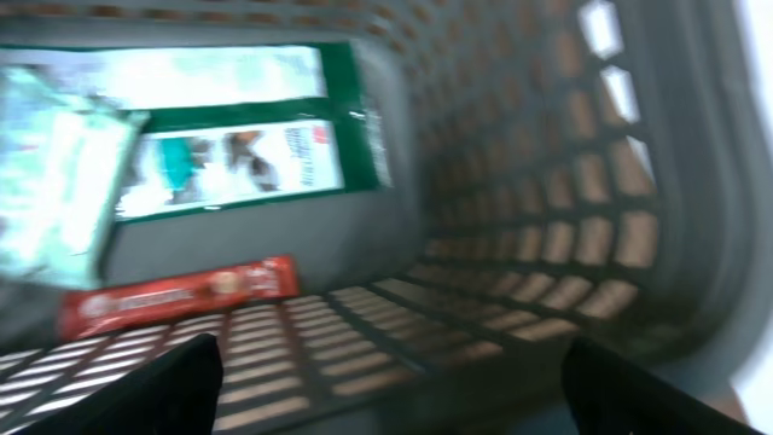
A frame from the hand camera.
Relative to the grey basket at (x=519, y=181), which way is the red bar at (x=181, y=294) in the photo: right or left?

Left

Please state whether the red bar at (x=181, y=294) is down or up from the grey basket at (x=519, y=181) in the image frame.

Down

